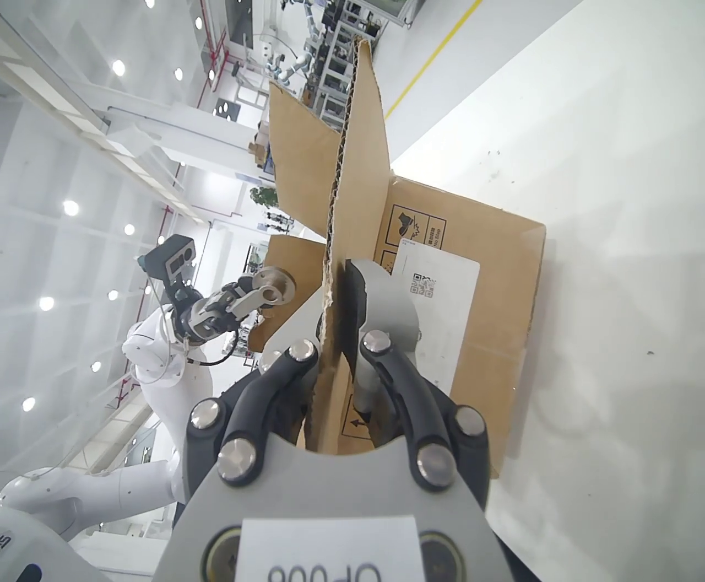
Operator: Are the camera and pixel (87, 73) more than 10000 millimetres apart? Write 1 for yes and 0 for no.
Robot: 0
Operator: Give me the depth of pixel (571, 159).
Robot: 246 millimetres.
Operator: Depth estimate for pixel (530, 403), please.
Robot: 238 millimetres.
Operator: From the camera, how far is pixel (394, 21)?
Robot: 2832 millimetres.
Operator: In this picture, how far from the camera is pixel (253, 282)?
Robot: 366 millimetres.
